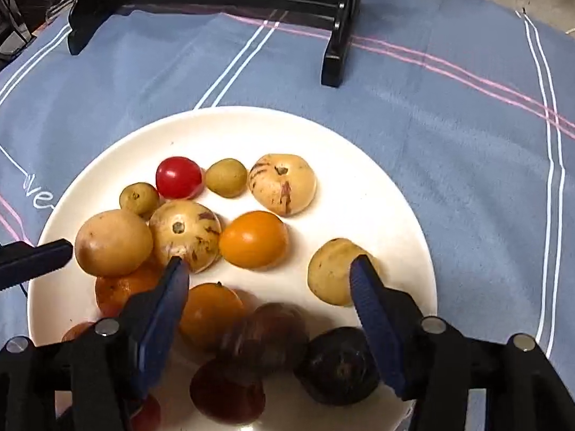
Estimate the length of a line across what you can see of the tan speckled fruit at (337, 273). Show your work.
True span ≈ 3.5 cm
Edges: (315, 295), (363, 249)
Span in the image = √((363 - 315)² + (295 - 249)²) = 66 px
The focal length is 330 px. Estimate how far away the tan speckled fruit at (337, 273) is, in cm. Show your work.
Distance from the camera = focal length × true span / span in the image = 330 × 3.5 / 66 = 17.5 cm
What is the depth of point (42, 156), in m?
0.260
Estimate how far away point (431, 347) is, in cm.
6.7
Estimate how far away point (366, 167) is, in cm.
19.4
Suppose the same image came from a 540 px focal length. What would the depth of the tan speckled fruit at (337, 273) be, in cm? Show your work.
Distance from the camera = focal length × true span / span in the image = 540 × 3.5 / 66 = 28.6 cm
